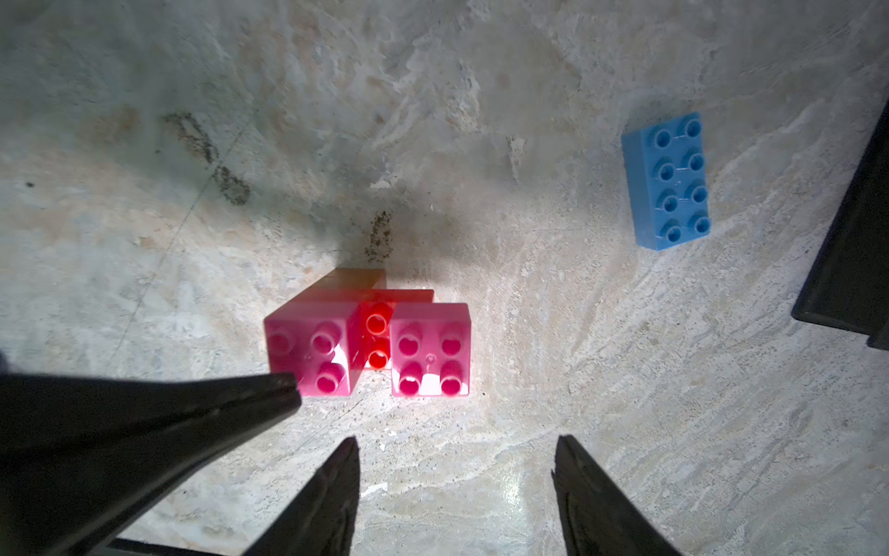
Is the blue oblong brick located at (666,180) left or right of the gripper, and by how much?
Right by 11.1cm
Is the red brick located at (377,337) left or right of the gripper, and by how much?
Left by 3.4cm
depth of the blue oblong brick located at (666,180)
16.4cm
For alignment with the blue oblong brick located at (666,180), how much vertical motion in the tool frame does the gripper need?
Up by 5.6cm
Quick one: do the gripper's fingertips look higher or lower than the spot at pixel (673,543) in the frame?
Higher
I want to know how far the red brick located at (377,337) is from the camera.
13.6cm
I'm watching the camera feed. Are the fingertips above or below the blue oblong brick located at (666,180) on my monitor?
Below
